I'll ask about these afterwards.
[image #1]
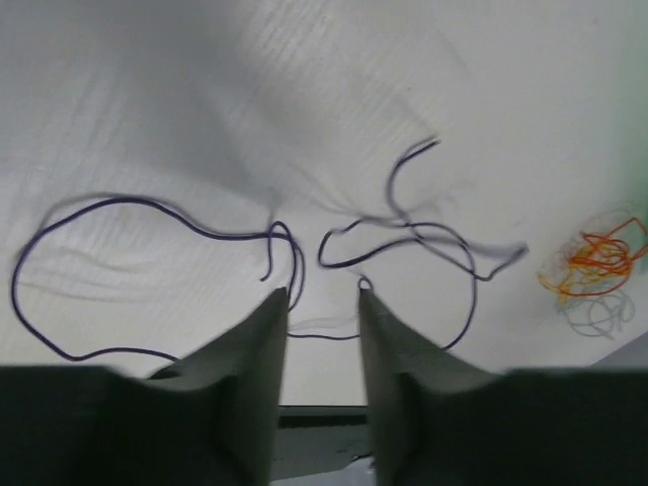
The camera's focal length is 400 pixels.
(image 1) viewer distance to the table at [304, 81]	13 cm
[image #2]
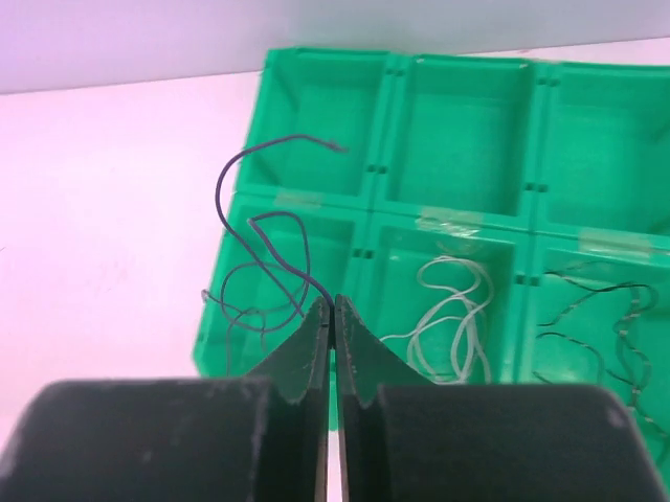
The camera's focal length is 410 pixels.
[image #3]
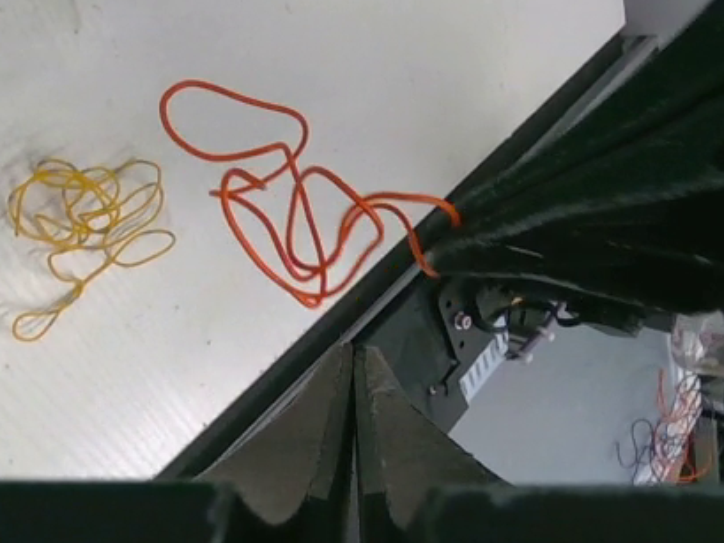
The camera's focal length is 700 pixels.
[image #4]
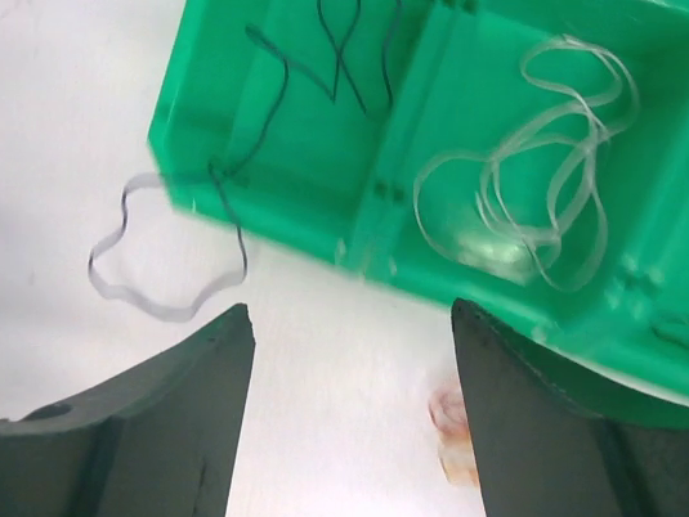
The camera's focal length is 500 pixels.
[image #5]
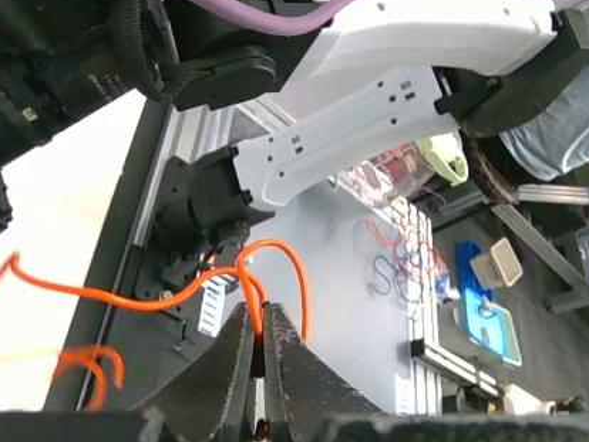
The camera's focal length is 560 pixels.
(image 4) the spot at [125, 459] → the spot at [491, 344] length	7 cm
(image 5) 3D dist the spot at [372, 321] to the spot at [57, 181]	50 cm
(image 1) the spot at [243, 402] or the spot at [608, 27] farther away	The spot at [608, 27]
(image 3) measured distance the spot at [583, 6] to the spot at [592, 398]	39 cm
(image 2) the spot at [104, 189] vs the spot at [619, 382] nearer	The spot at [619, 382]
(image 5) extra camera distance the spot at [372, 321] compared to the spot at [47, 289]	35 cm
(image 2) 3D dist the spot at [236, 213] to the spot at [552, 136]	27 cm
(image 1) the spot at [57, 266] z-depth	15 cm
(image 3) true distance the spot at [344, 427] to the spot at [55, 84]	25 cm
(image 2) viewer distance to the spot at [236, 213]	35 cm
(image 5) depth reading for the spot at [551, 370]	346 cm
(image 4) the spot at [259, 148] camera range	32 cm
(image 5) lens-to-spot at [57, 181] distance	56 cm
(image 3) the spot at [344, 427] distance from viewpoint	10 cm
